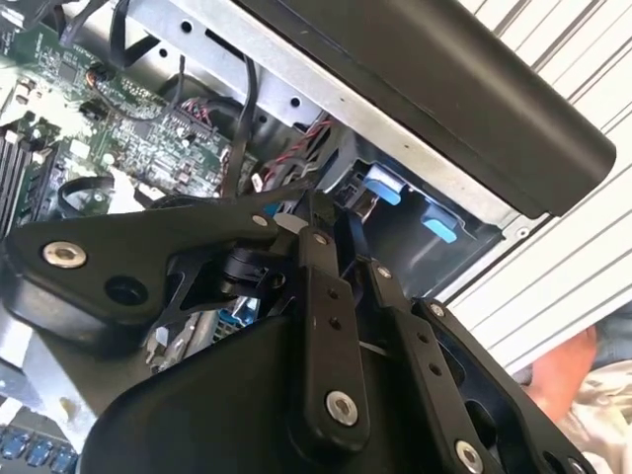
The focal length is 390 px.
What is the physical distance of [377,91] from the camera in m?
0.126

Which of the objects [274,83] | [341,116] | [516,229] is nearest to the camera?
[341,116]

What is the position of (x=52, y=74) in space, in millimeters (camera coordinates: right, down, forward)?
(-185, -114, 273)

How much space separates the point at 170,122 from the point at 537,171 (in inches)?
9.73

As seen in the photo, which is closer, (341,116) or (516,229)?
(341,116)

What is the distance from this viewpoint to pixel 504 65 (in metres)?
0.126

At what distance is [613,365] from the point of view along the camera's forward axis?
642mm

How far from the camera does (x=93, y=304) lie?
2.48 inches

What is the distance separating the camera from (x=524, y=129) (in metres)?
0.132

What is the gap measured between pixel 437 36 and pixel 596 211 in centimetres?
30.2

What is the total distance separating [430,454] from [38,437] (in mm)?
404

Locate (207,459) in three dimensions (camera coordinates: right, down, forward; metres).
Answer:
(-0.015, 0.032, 0.055)

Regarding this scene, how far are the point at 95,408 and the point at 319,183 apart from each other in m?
0.143

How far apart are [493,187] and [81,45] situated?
282mm

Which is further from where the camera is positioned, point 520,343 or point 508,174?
point 520,343

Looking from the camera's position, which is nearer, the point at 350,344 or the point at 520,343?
the point at 350,344

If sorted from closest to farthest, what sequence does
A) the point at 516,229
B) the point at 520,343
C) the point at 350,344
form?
the point at 350,344 → the point at 516,229 → the point at 520,343

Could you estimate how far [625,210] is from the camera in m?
0.334

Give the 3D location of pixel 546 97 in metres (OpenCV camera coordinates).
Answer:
(0.078, -0.047, 0.131)

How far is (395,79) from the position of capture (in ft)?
0.406

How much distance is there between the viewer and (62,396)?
6.3 centimetres

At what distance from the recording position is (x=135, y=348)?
6.9cm
